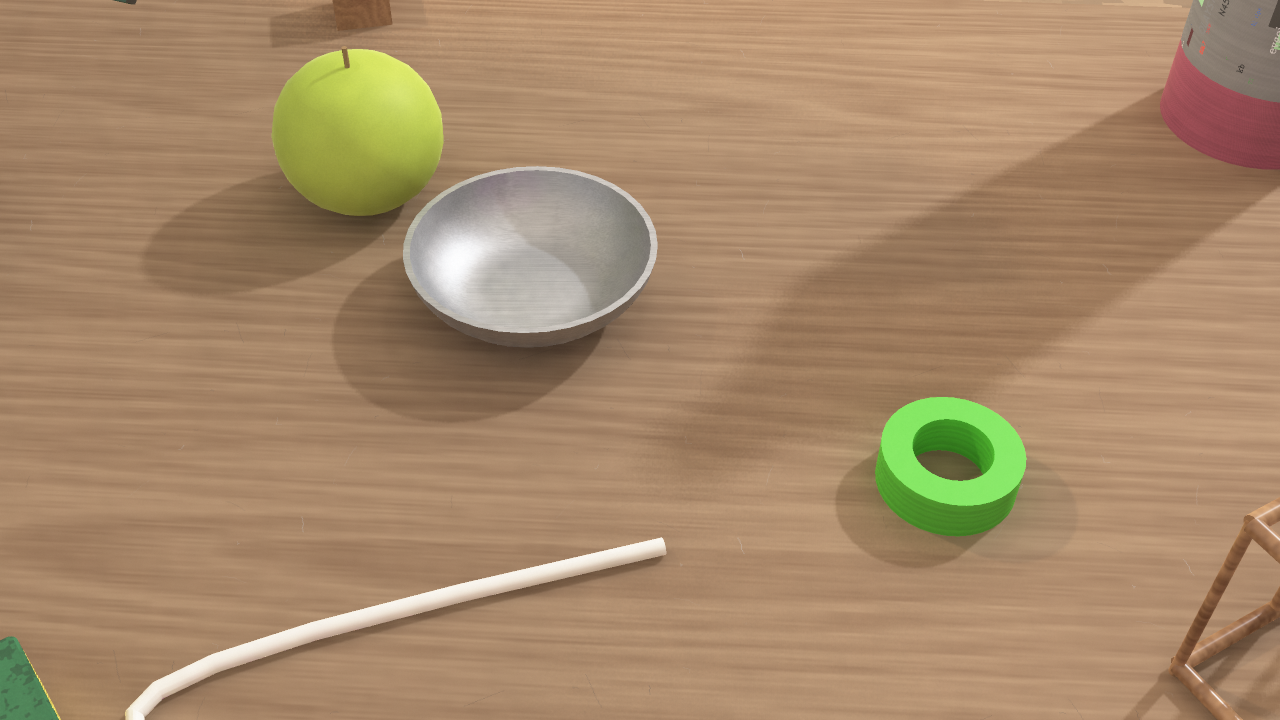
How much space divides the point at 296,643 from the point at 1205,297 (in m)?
0.427

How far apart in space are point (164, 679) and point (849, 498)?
0.264m

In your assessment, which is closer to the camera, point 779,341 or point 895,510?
point 895,510

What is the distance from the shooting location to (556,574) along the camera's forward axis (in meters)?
0.515

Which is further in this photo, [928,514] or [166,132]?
[166,132]

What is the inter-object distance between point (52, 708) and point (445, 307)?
235mm

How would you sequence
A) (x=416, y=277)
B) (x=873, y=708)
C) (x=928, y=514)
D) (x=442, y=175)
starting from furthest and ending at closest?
(x=442, y=175), (x=416, y=277), (x=928, y=514), (x=873, y=708)

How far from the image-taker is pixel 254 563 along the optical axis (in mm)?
524

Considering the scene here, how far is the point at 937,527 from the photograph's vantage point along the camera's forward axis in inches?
20.99

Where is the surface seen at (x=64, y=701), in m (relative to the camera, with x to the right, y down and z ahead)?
(-0.201, 0.119, 0.482)

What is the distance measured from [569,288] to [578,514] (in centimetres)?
12.7

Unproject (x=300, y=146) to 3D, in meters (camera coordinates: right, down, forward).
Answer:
(-0.153, -0.096, 0.622)

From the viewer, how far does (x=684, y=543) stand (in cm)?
53.2

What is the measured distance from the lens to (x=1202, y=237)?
26.06 inches

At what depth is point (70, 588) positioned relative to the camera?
1.691ft

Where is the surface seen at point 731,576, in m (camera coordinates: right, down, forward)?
(0.035, 0.082, 0.521)

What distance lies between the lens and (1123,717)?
18.92 inches

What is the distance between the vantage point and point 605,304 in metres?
0.616

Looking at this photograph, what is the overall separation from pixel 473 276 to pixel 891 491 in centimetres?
21.8

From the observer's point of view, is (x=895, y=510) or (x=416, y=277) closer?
(x=895, y=510)

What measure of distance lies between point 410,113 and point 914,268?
244 millimetres

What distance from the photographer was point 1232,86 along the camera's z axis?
2.223 feet

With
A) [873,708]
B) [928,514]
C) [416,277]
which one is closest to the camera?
[873,708]
